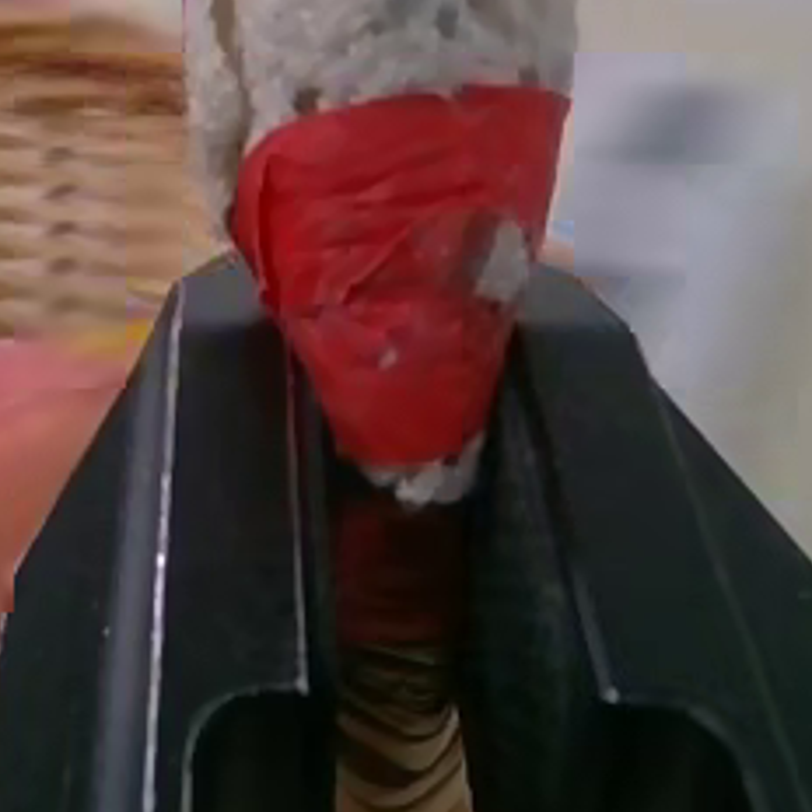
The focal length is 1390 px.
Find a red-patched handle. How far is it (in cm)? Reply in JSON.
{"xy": [386, 260], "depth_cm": 6.7}
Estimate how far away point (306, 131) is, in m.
0.07
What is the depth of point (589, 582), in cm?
6.0
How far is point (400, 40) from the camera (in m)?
0.07
